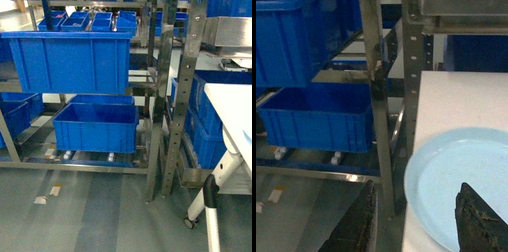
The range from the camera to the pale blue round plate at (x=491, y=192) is thirty-three centimetres.
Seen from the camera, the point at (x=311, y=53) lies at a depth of sixty-two centimetres.
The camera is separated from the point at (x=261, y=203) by one hundred thirty centimetres.
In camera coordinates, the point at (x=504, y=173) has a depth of thirty-five centimetres.
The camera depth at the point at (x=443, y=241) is twenty-eight centimetres.
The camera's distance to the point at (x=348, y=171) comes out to one hundred three centimetres.
